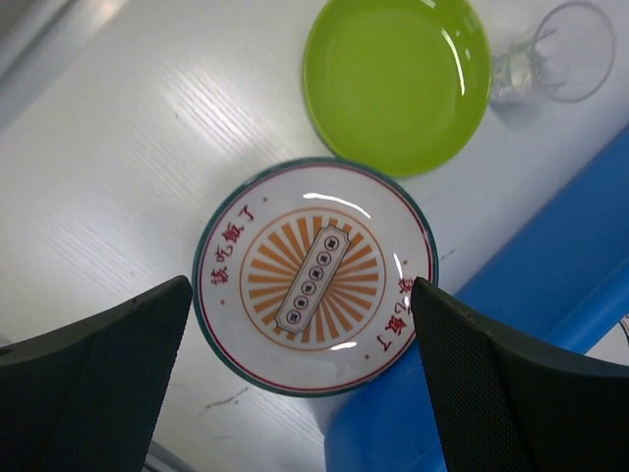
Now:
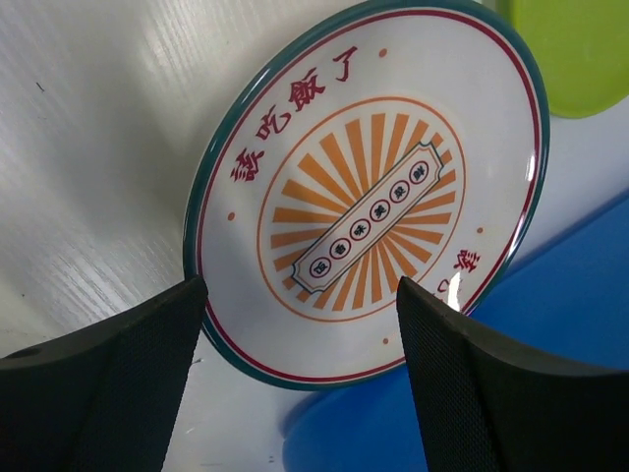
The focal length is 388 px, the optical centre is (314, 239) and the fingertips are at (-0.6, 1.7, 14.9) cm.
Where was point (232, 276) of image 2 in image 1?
[236, 333]
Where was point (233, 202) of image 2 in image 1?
[220, 295]
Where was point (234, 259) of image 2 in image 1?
[234, 324]
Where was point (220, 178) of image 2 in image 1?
[205, 287]
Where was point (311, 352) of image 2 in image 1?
[314, 371]
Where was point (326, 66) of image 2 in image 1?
[237, 218]
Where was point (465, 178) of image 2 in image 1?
[371, 234]
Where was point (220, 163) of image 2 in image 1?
[201, 280]
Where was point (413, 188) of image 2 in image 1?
[333, 253]
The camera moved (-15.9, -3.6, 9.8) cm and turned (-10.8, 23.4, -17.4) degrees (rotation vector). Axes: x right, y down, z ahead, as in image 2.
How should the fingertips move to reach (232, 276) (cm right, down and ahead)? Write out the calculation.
In image 1: (236, 333)
Lens distortion: small
With the camera's turn undone = (236, 333) rotated by (10.8, -23.4, 17.4) degrees = (32, 210)
Shift in x = 32 − 232 = -200 px
Pixels from centre = 32 − 314 = -282 px
Depth = (focal length × move right − pixels from centre × move ahead) / shift = (388 × (-15.9) − (-282) × 9.8) / (-200) = (-6169.2 − (-2763.6)) / (-200) = -3405.6 / (-200) = 17.0 cm
Right of the camera = (x − centre x) × depth / focal length = (232 − 314) × 17.0 / 388 = -3.6 cm
Down from the camera = (y − centre y) × depth / focal length = (276 − 239) × 17.0 / 388 = 1.6 cm
Offset = (right, down, depth) − fingertips = (-3.6, 1.6, 17.0) − (-0.6, 1.7, 14.9) = (-3.0, -0.1, 2.1) cm
Between the fingers? maybe
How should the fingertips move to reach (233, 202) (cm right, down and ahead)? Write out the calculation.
In image 1: (220, 295)
Lens distortion: small
With the camera's turn undone = (220, 295) rotated by (10.8, -23.4, 17.4) degrees = (20, 160)
Shift in x = 20 − 233 = -213 px
Pixels from centre = 20 − 314 = -294 px
Depth = (focal length × move right − pixels from centre × move ahead) / shift = (388 × (-15.9) − (-294) × 9.8) / (-213) = (-6169.2 − (-2881.2)) / (-213) = -3288 / (-213) = 15.4 cm
Right of the camera = (x − centre x) × depth / focal length = (233 − 314) × 15.4 / 388 = -3.2 cm
Down from the camera = (y − centre y) × depth / focal length = (202 − 239) × 15.4 / 388 = -1.5 cm
Offset = (right, down, depth) − fingertips = (-3.2, -1.5, 15.4) − (-0.6, 1.7, 14.9) = (-2.6, -3.2, 0.5) cm
Between the fingers? no
